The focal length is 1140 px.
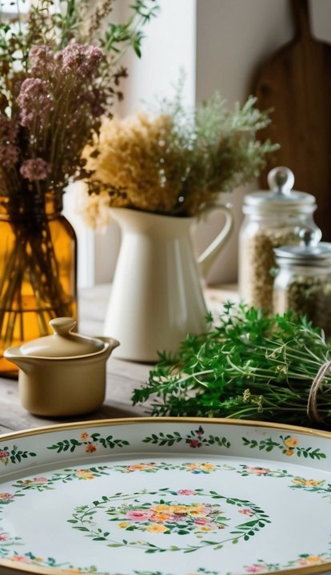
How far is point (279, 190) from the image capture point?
151 centimetres

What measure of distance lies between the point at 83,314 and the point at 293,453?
0.72 meters

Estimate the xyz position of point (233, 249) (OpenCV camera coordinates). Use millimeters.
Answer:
(121, -67, 2002)

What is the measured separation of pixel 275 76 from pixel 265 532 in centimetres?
121

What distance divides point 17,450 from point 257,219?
59 centimetres

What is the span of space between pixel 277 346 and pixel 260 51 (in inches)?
35.3

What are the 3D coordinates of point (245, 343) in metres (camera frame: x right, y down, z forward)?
(0.09, 0.06, 1.22)

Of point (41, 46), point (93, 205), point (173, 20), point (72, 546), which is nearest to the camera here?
point (72, 546)

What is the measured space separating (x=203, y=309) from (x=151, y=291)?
0.08m

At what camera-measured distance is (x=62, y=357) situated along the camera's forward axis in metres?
1.19

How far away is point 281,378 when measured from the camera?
1.15 metres

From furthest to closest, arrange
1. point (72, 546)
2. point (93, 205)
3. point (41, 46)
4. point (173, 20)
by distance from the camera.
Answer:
point (173, 20) → point (93, 205) → point (41, 46) → point (72, 546)

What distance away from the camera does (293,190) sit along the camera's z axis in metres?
2.03

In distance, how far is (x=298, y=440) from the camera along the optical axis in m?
1.07

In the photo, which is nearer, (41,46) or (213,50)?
(41,46)

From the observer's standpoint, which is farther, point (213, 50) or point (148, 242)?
point (213, 50)

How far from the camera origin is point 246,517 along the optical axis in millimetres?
906

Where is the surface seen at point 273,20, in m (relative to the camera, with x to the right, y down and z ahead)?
(0.19, -0.46, 1.96)

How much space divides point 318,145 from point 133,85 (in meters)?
0.35

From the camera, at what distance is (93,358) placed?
3.93 feet

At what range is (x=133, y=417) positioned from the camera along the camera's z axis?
114 centimetres

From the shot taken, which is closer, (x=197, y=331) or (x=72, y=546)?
(x=72, y=546)

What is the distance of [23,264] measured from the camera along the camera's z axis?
132 centimetres
